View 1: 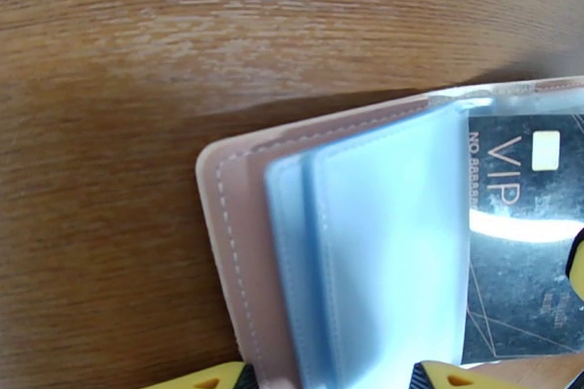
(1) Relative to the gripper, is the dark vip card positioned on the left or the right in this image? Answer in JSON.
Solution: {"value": "right"}
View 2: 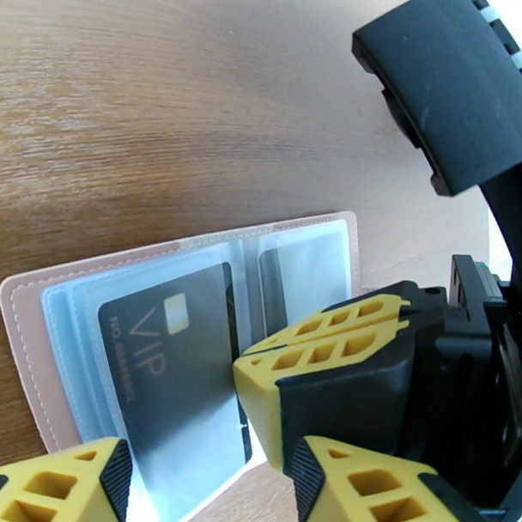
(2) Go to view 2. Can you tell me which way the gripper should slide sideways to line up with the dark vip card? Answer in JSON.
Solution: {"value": "left"}
